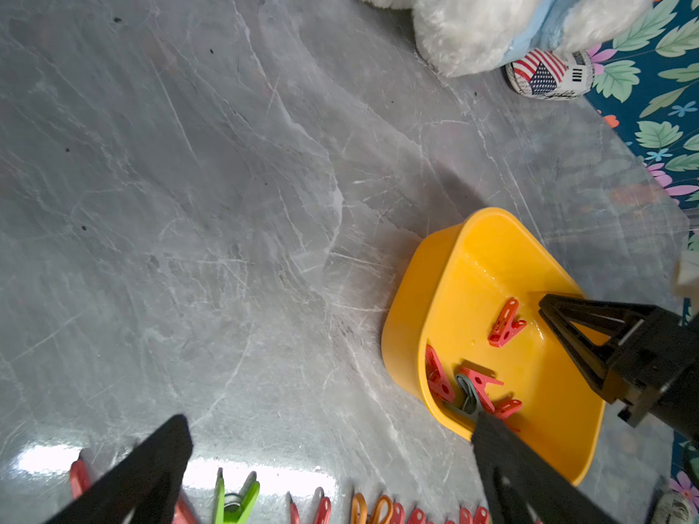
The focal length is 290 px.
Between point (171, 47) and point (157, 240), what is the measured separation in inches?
4.81

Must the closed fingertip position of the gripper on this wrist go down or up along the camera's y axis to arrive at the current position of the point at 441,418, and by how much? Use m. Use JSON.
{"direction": "down", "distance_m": 0.045}

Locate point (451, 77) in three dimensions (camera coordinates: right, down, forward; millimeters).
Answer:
(109, -184, 317)

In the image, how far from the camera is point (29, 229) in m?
0.15

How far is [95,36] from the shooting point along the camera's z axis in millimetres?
173

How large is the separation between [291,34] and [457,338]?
29.0cm

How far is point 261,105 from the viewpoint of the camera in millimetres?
219

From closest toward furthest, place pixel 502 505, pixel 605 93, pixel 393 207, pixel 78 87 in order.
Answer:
pixel 502 505 → pixel 78 87 → pixel 393 207 → pixel 605 93

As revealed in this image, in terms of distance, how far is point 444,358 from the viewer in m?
0.28

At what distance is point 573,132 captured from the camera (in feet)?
1.41

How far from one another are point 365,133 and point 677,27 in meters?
0.44

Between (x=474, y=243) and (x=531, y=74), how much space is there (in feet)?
0.67

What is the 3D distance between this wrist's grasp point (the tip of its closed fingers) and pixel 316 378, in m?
0.14

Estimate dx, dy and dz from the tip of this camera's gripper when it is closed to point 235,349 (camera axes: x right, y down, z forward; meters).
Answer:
(-0.076, 0.006, 0.106)

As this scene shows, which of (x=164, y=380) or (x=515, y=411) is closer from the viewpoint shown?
(x=164, y=380)

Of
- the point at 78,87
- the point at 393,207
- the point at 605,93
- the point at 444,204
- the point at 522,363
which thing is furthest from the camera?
the point at 605,93

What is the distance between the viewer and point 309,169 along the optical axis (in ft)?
0.77

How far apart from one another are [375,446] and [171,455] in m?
0.21

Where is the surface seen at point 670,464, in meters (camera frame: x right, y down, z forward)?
(0.548, 0.324, 0.521)

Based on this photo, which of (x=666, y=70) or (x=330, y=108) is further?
(x=666, y=70)

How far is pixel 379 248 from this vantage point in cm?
26.2

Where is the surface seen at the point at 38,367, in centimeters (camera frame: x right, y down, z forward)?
(-17.0, 5.4, 15.3)

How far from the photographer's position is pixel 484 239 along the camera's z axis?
268 mm

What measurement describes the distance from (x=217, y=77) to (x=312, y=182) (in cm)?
9.4

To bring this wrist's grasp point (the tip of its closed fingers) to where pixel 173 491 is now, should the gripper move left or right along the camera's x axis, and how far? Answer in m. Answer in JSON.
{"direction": "left", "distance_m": 0.045}

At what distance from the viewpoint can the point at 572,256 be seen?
41.2 centimetres

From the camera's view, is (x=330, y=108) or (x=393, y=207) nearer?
(x=330, y=108)
